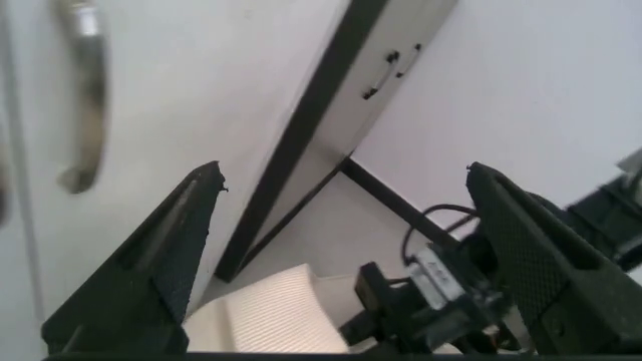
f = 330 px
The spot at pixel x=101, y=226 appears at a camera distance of 25 cm.
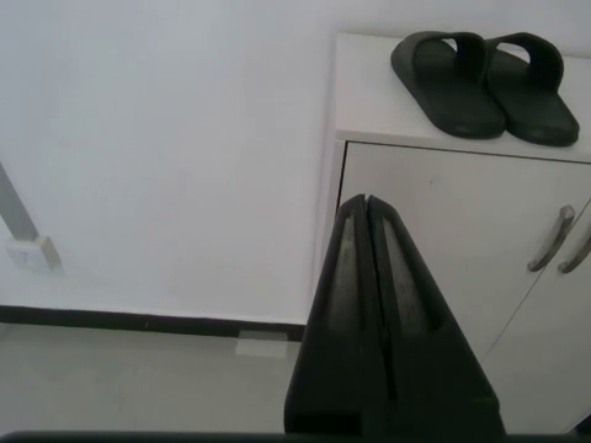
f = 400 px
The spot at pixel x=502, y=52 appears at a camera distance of 50 cm.
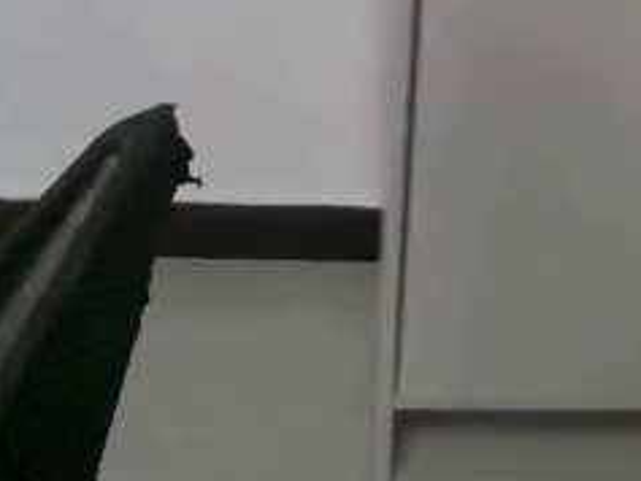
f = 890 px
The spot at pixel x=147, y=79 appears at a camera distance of 84 cm.
